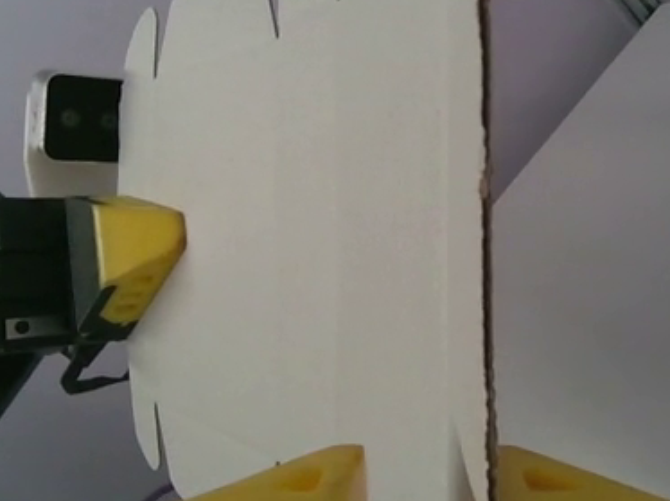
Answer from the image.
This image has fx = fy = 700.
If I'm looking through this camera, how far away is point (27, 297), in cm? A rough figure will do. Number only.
34
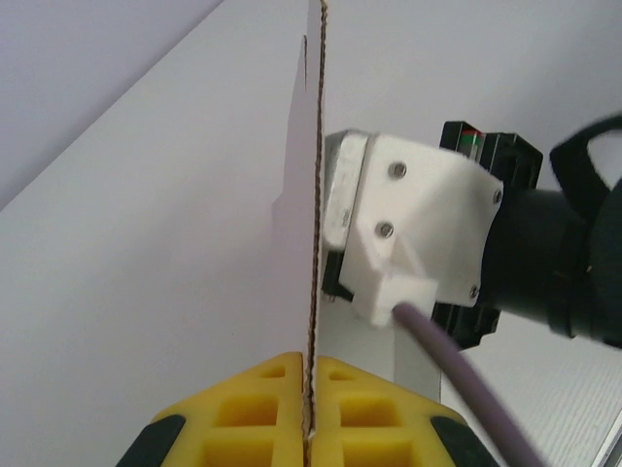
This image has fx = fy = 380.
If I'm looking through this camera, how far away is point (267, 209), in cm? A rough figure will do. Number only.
44
